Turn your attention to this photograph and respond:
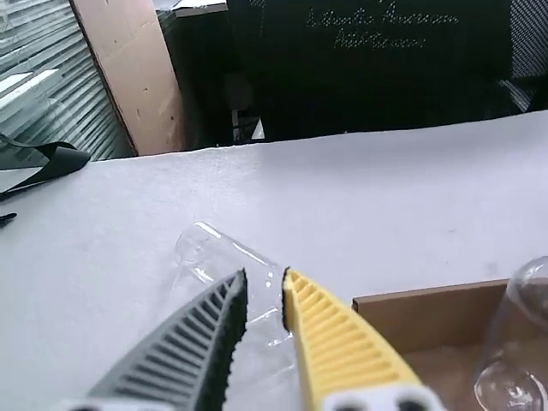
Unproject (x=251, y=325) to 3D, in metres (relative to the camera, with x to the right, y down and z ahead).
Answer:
(-0.016, 0.081, 0.263)

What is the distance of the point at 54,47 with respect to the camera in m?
0.818

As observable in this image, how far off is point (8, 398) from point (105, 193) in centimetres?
22.1

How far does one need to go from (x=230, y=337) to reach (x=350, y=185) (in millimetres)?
287

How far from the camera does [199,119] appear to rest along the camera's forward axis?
52.83 inches

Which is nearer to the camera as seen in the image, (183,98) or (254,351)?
(254,351)

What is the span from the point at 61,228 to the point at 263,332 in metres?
0.243

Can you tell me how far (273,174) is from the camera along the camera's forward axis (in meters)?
0.406

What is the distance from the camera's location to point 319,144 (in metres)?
0.443

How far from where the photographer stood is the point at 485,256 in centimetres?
28.6

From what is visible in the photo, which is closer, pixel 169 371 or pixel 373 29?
pixel 169 371

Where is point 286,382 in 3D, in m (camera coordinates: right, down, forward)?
(0.007, 0.104, 0.229)

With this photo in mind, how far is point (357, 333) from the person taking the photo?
100mm

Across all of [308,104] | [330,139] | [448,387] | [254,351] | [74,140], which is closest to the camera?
[448,387]

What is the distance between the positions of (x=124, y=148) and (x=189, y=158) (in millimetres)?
534

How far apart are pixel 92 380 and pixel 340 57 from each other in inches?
16.80

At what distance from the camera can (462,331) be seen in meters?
0.225

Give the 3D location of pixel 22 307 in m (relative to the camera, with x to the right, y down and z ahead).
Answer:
(-0.197, 0.079, 0.302)

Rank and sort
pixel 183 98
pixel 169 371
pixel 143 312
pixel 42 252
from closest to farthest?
pixel 169 371 → pixel 143 312 → pixel 42 252 → pixel 183 98

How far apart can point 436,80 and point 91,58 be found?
2.207ft

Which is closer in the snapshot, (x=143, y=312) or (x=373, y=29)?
(x=143, y=312)

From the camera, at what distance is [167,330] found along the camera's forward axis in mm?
99

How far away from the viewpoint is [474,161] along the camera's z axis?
0.381m
